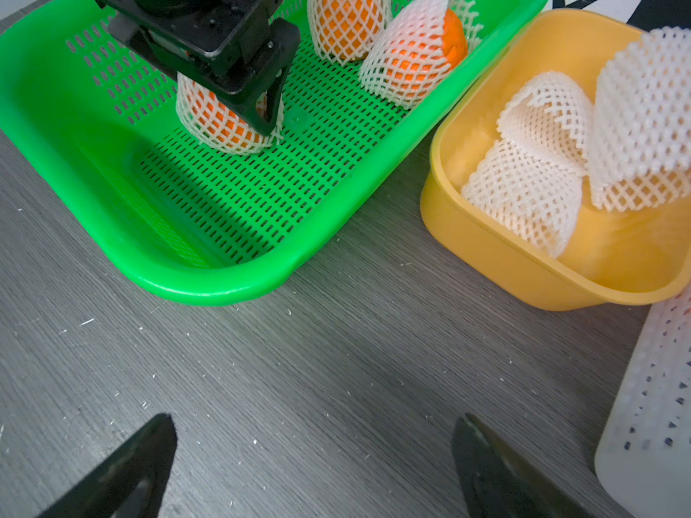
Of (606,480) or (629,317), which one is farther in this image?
(629,317)

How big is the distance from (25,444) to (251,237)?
0.198 metres

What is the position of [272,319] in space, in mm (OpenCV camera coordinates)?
(-57, 43, 216)

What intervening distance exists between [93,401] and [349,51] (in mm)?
360

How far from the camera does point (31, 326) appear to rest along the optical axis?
19.8cm

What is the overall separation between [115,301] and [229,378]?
0.359ft

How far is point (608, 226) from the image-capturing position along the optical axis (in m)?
0.264

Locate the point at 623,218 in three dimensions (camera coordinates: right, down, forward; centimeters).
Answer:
(22.5, -3.1, 26.0)

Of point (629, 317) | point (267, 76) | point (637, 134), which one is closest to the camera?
point (267, 76)

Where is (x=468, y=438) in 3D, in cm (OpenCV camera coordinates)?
(3.7, 5.2, 9.3)

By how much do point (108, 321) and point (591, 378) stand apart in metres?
0.352

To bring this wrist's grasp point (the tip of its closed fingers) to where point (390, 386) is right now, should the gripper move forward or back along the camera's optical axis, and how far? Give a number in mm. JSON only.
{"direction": "forward", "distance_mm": 110}

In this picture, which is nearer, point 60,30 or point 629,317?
point 60,30

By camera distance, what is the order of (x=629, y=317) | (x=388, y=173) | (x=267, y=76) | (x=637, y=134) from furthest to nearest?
(x=629, y=317) > (x=637, y=134) > (x=267, y=76) > (x=388, y=173)

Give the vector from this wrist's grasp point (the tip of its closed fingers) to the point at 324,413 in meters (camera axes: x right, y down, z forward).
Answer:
(-0.007, 0.046, 0.100)

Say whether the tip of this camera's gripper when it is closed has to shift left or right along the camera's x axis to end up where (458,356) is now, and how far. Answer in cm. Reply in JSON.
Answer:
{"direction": "right", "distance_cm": 8.8}

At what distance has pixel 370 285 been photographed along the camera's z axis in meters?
0.232

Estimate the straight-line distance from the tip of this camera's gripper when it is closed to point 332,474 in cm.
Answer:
11.5

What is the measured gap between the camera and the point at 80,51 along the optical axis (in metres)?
0.203

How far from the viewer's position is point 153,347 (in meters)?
0.200

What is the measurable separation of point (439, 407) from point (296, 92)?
29.8cm

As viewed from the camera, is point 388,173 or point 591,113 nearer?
point 388,173

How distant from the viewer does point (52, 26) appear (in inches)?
7.38

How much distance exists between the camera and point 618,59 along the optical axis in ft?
0.752

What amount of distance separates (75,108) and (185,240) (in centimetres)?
12.7

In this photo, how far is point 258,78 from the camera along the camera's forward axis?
176mm

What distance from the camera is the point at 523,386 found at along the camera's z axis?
21.2 centimetres
